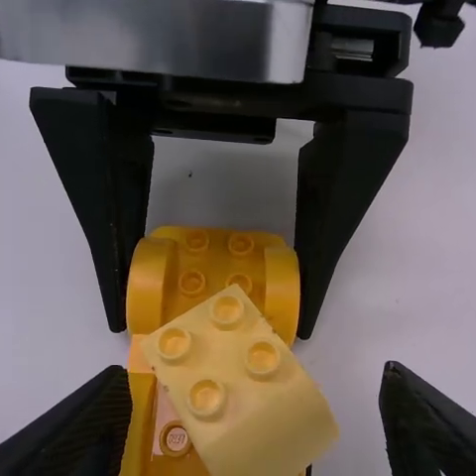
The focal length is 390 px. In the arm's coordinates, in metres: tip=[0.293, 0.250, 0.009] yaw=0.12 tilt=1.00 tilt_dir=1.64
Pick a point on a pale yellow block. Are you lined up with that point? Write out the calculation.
Pale yellow block: at (250, 402)
Where the gripper would land if lowered straight down: (253, 386)
Offset right in the picture ≈ 0.000 m
Offset up in the picture ≈ -0.004 m
Picture right, in the arm's axes = (cos(yaw), sin(yaw)) = (cos(0.12), sin(0.12)) = (0.993, 0.120)
Picture up, in the arm's axes = (-sin(yaw), cos(yaw)) = (-0.120, 0.993)
Move = offset right × picture right + offset up × picture up = 0.000 × (0.993, 0.120) + (-0.004) × (-0.120, 0.993) = (0.000, -0.004) m
Goal = tip + move = (0.293, 0.250) + (0.000, -0.004) = (0.293, 0.246) m
Distance to move = √(0.000² + (-0.004)²) = 0.004 m
Lined up (within 0.02 m)? 0.004 < 0.02, so yes
